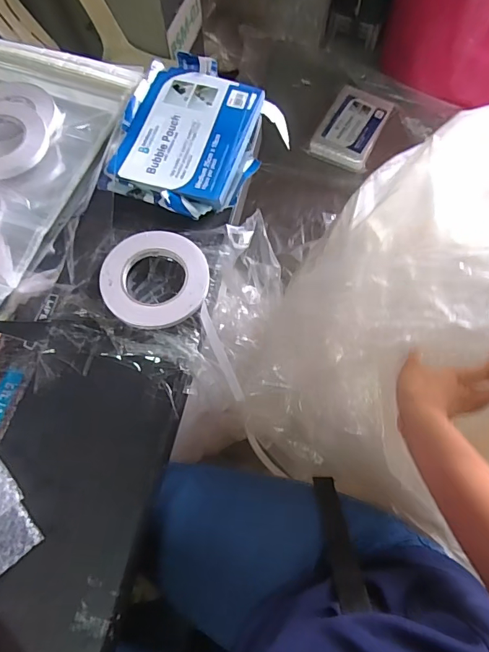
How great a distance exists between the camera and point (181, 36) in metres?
1.177

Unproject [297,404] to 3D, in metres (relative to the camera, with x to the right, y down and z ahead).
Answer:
(0.067, 0.099, 0.551)

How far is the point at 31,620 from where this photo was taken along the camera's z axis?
422mm

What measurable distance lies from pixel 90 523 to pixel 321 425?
275 millimetres

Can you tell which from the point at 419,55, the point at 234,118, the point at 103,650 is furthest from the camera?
the point at 419,55

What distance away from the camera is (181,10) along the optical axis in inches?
44.91

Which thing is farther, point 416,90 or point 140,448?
point 416,90

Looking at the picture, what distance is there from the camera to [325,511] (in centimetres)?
46.2

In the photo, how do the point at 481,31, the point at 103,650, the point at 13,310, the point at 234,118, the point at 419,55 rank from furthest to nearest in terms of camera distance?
the point at 419,55 → the point at 481,31 → the point at 234,118 → the point at 13,310 → the point at 103,650

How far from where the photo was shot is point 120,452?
485 mm

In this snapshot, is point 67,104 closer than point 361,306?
No

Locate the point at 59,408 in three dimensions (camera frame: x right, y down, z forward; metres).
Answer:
(-0.212, 0.095, 0.503)

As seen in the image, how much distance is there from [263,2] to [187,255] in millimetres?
1474

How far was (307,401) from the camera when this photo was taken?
535 mm

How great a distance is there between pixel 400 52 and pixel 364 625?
1.729 m

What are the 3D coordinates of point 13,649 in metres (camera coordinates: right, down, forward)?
(-0.217, 0.305, 0.412)

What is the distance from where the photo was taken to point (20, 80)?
0.661 m

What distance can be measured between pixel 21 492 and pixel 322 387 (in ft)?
1.122

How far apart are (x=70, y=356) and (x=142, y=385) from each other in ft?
0.317

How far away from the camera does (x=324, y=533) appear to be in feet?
1.438

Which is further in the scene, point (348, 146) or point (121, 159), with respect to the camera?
point (348, 146)

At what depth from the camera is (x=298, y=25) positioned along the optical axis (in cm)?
162.0

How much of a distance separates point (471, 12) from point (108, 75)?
114.6 centimetres
